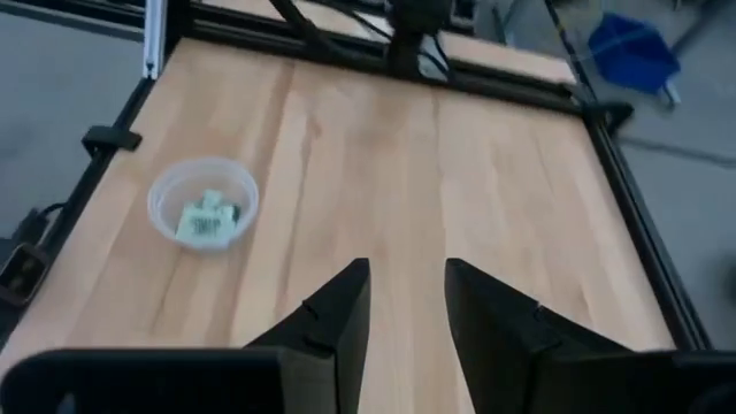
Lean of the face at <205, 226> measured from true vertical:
87 deg
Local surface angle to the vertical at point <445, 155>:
90 deg
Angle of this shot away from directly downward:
36 deg
